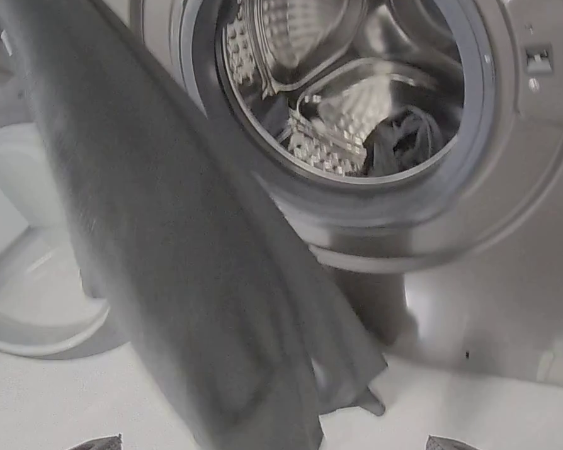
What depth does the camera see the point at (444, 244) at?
33.0cm
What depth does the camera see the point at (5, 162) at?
31.9cm
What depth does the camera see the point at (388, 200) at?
35.4cm
